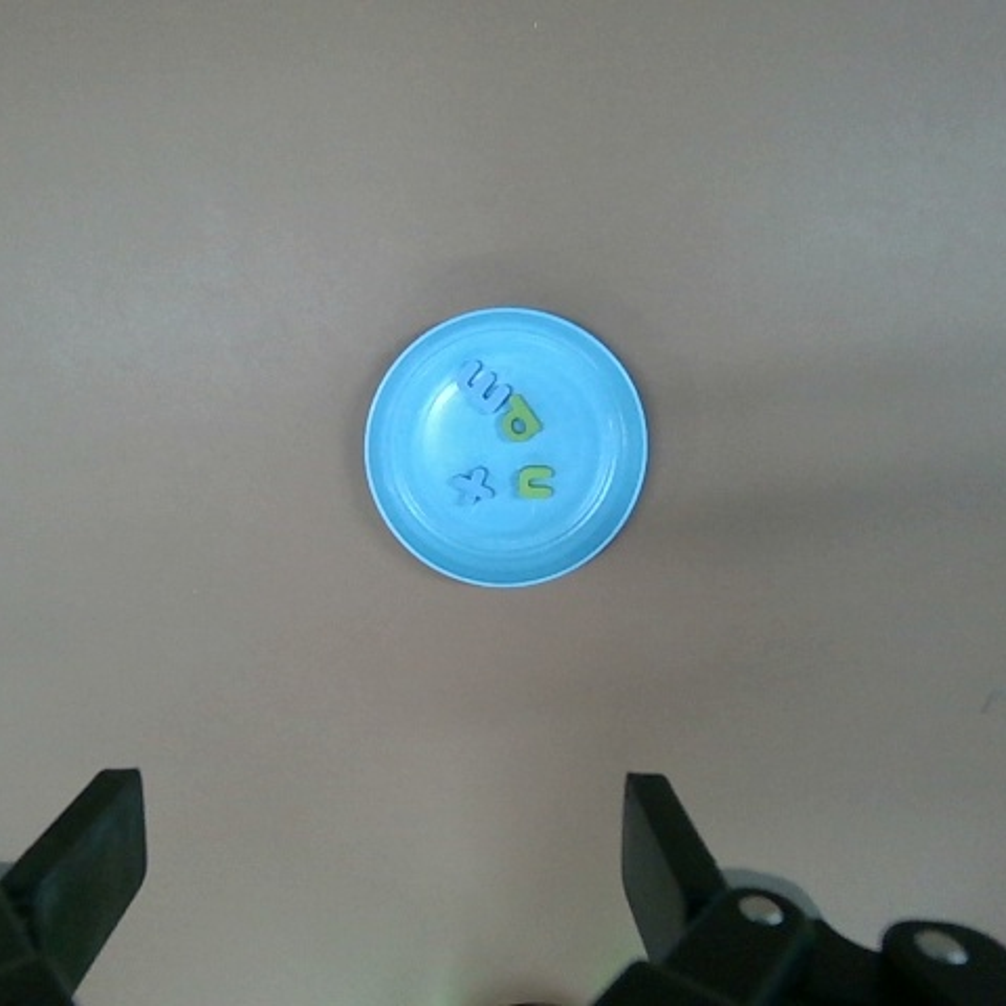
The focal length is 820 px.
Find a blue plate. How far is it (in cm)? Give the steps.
Location: (504, 445)
Edge pixels: (365, 447), (648, 447)
Apparent span = 648 - 365 = 283 px
Actual span ≈ 20.0 cm
Depth = focal length · actual span / apparent span = 820 · 20.0 / 283 = 58.0 cm
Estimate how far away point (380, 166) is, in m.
0.565
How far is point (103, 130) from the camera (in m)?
0.568
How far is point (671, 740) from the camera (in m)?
0.641
